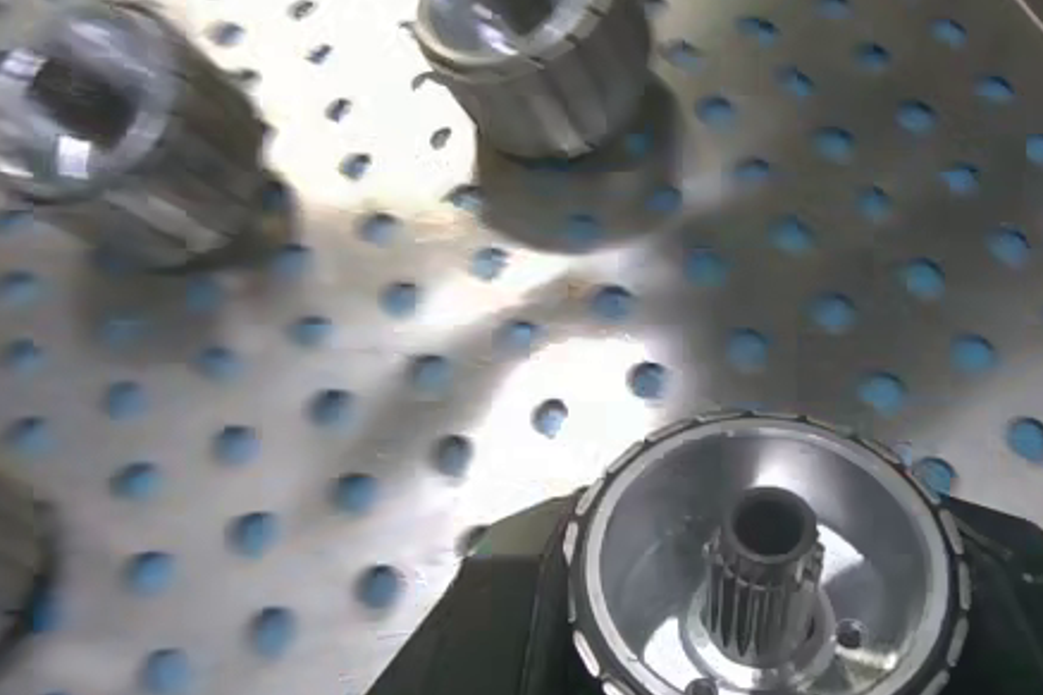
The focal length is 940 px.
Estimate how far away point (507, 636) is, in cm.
7.6
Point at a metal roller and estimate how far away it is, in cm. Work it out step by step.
Pixel: (115, 130)
Edges: (52, 222), (204, 57)
Apparent size = √((204 - 52)² + (222 - 57)²) = 224 px
Actual size ≈ 3.4 cm
Depth = focal length × actual size / apparent size = 940 × 3.4 / 224 = 14.3 cm
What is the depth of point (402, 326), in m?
0.137
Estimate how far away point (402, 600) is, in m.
0.118
